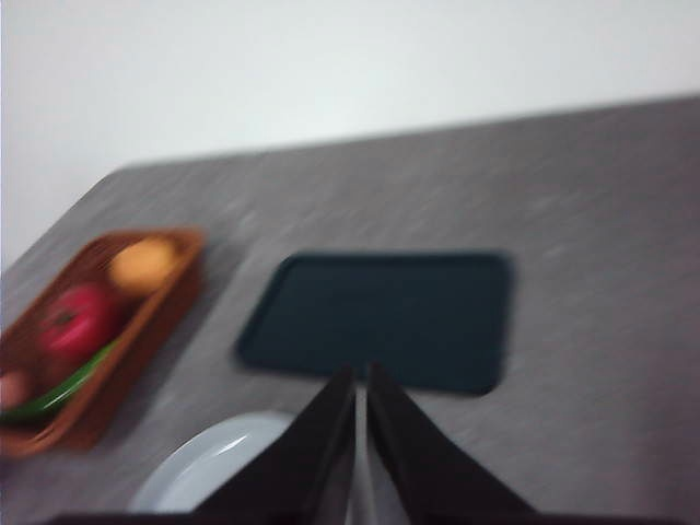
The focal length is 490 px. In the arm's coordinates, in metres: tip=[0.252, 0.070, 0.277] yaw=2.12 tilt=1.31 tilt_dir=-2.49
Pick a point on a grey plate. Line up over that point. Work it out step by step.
Grey plate: pixel (208, 470)
Where the gripper would land: below the picture
Offset right in the picture ~ -0.216 m
Offset up in the picture ~ 0.142 m
Picture right, in the arm's axes = (cos(yaw), sin(yaw)) = (cos(2.12), sin(2.12)) = (-0.522, 0.853)
Picture up, in the arm's axes = (-sin(yaw), cos(yaw)) = (-0.853, -0.522)
Move = offset right * picture right + offset up * picture up = -0.216 * (-0.522, 0.853) + 0.142 * (-0.853, -0.522) = (-0.008, -0.258) m
Goal = tip + move = (0.252, 0.070) + (-0.008, -0.258) = (0.244, -0.188) m
Length of the move = sqrt((-0.008)**2 + (-0.258)**2) = 0.258 m
Lined up before moving (within 0.02 m)? 0.258 >= 0.02, so no
